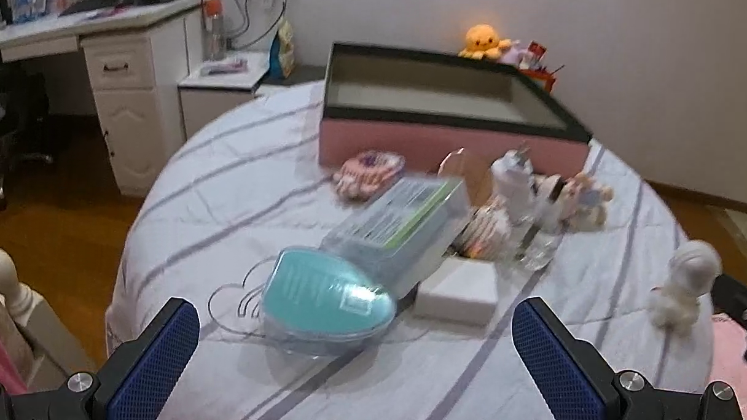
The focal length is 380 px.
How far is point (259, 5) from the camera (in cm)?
140.7
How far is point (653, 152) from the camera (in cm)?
161.9
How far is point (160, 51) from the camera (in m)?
1.084
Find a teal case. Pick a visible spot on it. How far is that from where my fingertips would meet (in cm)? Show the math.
Where the fingertips would meet: at (351, 290), depth ≈ 13.1 cm
Teal case: at (328, 295), depth ≈ 18.9 cm
Forward = object depth − fingertip depth = 18.9 − 13.1 = 5.8 cm
Right of the fingertips ≈ -1.2 cm
Down from the fingertips ≈ 1.8 cm
Straight-line distance = √(forward² + right² + down²) = √(5.8² + (-1.2)² + 1.8²) = 6.2 cm
